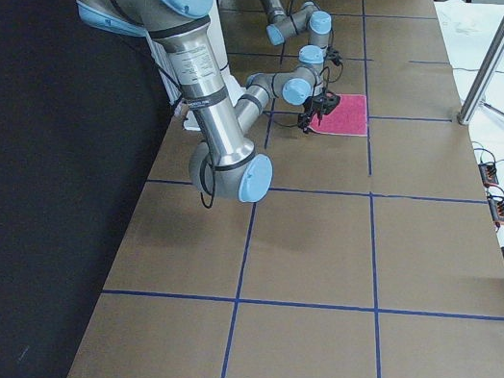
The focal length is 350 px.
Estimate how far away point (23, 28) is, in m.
0.763
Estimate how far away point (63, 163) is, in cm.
94.4
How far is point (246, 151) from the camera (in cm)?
80.7
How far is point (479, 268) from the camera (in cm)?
107.8
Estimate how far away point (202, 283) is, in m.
1.049
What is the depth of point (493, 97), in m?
1.695
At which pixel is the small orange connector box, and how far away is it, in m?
(488, 170), 1.377 m
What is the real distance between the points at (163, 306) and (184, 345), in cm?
13.3
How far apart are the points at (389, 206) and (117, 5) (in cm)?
93.0
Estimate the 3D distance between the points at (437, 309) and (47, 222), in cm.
107.9
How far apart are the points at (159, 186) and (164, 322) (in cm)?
49.4
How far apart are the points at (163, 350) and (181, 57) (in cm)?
74.0
